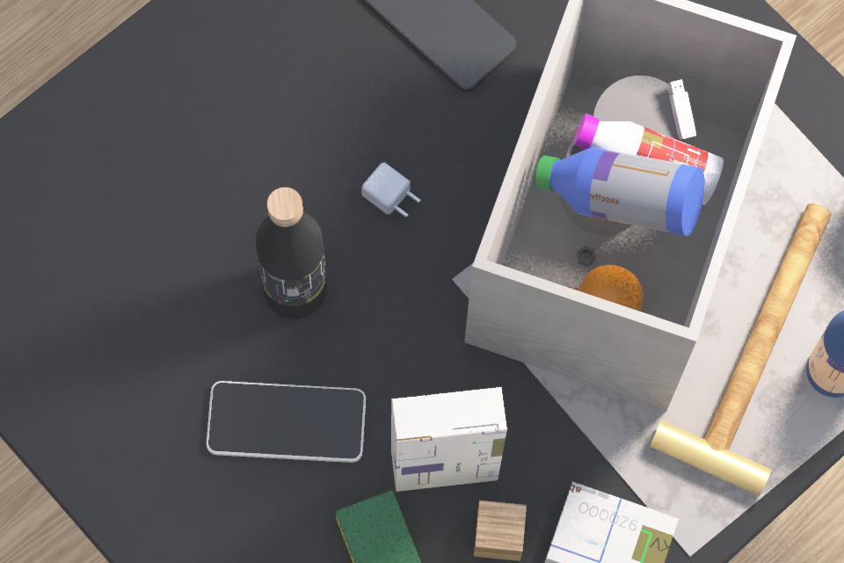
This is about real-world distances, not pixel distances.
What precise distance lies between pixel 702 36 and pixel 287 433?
1.724 feet

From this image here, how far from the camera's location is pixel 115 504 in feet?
6.991

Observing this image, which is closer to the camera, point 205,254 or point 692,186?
point 692,186

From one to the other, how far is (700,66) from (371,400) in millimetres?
436

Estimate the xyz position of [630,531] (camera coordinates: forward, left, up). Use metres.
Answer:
(2.103, -0.189, -0.227)

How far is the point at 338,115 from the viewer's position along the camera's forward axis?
225.7 cm

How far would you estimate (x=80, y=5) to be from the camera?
3.228 metres

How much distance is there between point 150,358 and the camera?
2.176 m

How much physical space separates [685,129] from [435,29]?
0.992 ft

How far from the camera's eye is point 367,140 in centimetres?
225.0

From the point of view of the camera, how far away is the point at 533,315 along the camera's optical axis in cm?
204.0

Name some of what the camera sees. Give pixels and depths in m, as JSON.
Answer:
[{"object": "box", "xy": [447, 438], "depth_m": 1.976}, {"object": "hammer", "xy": [748, 370], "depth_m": 2.151}]

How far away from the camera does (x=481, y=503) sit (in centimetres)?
209.2

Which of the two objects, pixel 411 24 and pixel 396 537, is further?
pixel 411 24

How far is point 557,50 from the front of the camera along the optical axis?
2.040 m

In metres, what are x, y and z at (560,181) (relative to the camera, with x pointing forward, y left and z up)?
(2.051, -0.123, 0.088)
